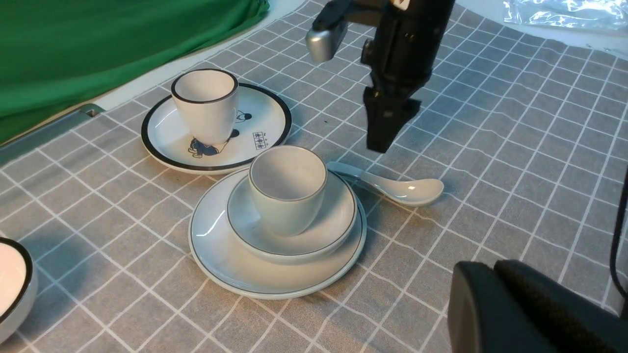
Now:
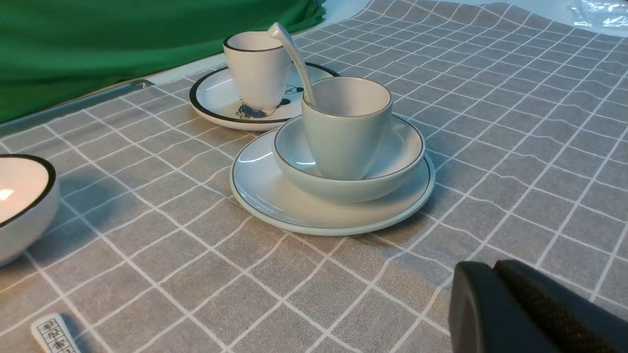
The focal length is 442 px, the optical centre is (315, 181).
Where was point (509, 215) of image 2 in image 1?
[425, 260]
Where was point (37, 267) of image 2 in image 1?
[26, 342]
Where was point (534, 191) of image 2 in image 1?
[447, 233]
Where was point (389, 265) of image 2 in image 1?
[327, 324]
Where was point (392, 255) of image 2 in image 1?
[330, 313]
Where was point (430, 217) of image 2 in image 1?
[361, 267]
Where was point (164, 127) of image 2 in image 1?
[119, 168]
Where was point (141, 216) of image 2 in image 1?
[111, 280]
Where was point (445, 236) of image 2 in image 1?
[373, 285]
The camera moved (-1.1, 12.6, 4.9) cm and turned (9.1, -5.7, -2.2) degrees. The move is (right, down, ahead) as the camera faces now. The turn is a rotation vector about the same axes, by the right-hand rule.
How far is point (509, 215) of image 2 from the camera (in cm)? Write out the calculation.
Match in image 1: (425, 260)
Lens distortion: small
Without the rotation = (425, 260) rotated by (-9.1, 5.7, 2.2) degrees = (474, 344)
Shift in y = 344 − 215 = 129 px
Pixels from centre = 344 − 181 = 163 px
Depth = (focal length × move down − pixels from centre × move ahead) ÷ shift = (442 × 12.6 − 163 × 4.9) ÷ 129 = (5569.2 − 798.7) ÷ 129 = 4770.5 ÷ 129 = 37.0 cm
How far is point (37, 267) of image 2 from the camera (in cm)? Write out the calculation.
Match in image 1: (26, 342)
Lens distortion: small
Without the rotation = (26, 342) rotated by (-9.1, 5.7, 2.2) degrees = (61, 403)
Shift in y = 403 − 267 = 136 px
Pixels from centre = 403 − 181 = 222 px
Depth = (focal length × move down − pixels from centre × move ahead) ÷ shift = (442 × 12.6 − 222 × 4.9) ÷ 136 = (5569.2 − 1087.8) ÷ 136 = 4481.4 ÷ 136 = 33.0 cm
